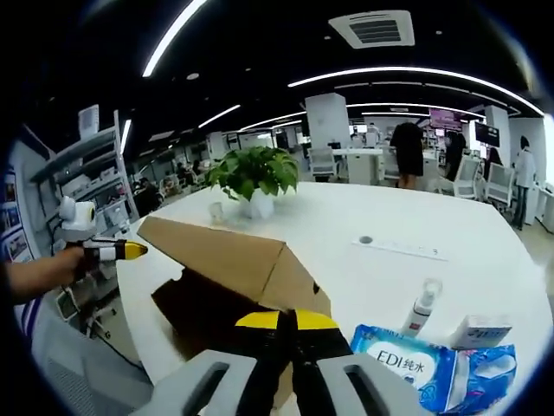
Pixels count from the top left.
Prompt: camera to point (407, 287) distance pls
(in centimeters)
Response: 30.3 cm

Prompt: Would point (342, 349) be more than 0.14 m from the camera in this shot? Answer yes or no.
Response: no

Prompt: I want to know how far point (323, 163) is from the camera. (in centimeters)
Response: 323.4 cm

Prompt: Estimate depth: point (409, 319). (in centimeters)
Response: 18.7 cm

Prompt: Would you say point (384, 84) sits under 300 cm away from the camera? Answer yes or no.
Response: no

